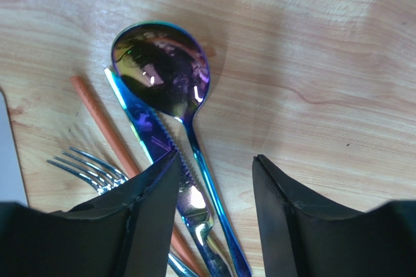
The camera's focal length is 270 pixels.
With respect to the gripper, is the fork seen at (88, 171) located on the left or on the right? left
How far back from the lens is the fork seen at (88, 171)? about 16.0 cm
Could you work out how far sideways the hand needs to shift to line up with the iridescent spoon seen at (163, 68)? left: 2.2 cm
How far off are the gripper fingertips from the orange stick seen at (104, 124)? about 6.2 cm
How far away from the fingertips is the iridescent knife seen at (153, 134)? about 3.6 cm
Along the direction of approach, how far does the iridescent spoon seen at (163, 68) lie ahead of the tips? about 1.1 cm
